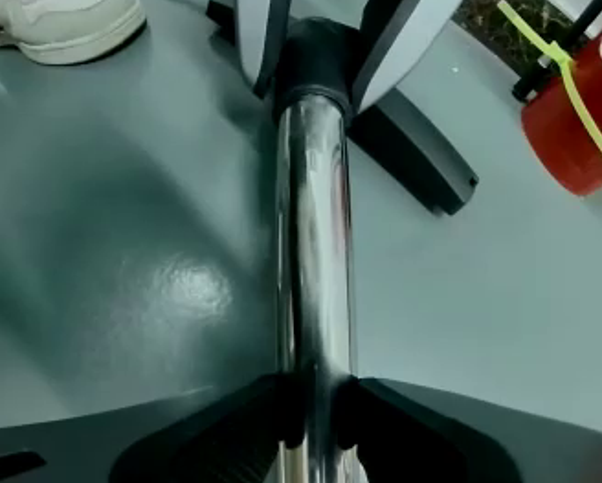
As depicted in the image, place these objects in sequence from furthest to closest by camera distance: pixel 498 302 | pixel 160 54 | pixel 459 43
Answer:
pixel 459 43, pixel 160 54, pixel 498 302

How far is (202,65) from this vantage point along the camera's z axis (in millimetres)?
204

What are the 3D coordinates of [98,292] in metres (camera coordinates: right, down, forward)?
(-0.121, 0.030, 0.145)

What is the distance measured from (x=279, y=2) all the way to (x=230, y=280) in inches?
5.73

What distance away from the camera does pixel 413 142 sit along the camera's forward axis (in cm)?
16.3

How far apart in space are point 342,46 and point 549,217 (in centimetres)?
24.8

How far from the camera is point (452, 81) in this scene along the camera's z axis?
9.55 inches

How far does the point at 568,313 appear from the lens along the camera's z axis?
182mm

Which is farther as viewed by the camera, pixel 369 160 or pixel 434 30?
pixel 369 160

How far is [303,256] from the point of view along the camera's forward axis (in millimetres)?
106

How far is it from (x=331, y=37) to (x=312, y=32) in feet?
0.03

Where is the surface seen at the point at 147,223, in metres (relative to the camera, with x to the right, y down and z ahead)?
(-0.095, -0.011, 0.161)

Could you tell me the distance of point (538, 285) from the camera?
18.5 centimetres

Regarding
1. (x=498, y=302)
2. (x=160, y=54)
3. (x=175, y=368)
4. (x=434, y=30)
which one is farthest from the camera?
(x=160, y=54)

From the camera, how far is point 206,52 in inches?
8.21

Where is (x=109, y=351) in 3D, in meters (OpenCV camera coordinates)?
(-0.111, 0.063, 0.137)

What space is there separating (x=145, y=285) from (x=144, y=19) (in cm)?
24.9

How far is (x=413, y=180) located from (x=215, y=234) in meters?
0.14

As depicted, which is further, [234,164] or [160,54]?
[160,54]

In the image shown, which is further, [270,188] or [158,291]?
[270,188]

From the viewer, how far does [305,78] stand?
118mm

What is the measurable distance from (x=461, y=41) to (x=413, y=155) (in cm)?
26.5

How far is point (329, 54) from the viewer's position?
12.3cm
